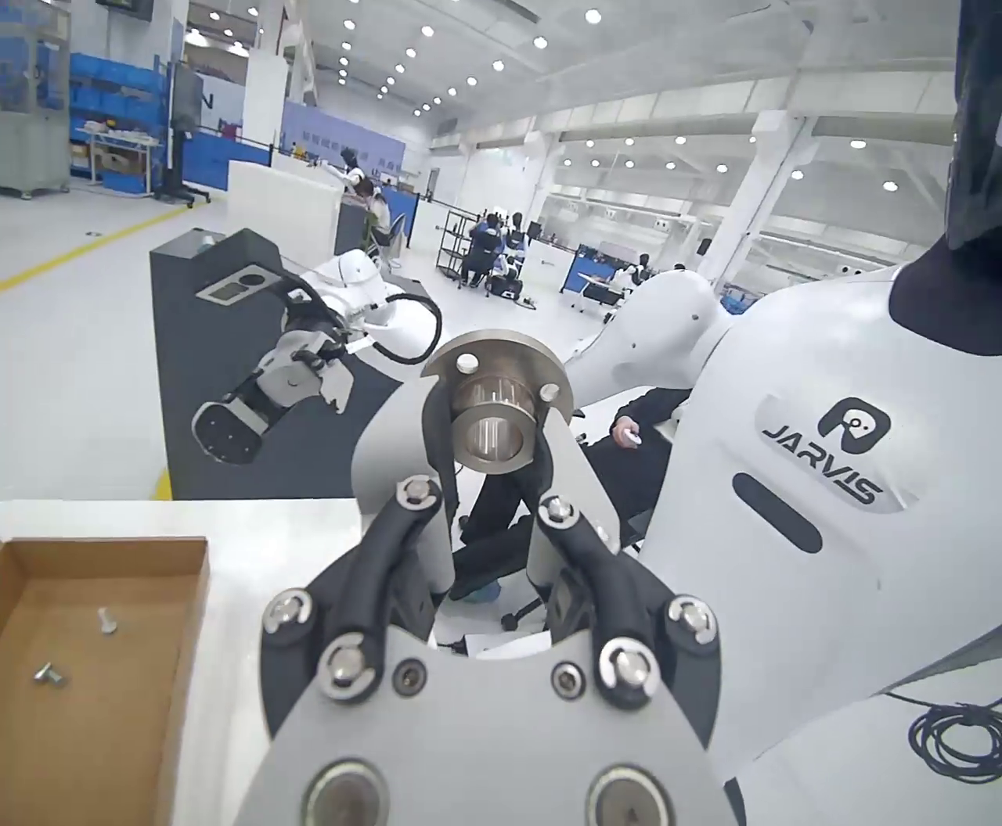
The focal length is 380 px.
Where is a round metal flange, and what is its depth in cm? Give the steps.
Pixel: (488, 363)
Edges: (478, 331), (528, 465)
Size in pixels = sqrt((528 - 478)**2 + (465 - 331)**2) = 143 px
True size ~ 5.2 cm
Distance from the camera = focal length * true size / size in pixels = 380 * 5.2 / 143 = 13.8 cm
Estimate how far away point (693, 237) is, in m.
5.988
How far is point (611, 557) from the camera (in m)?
0.082
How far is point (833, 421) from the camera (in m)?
0.221
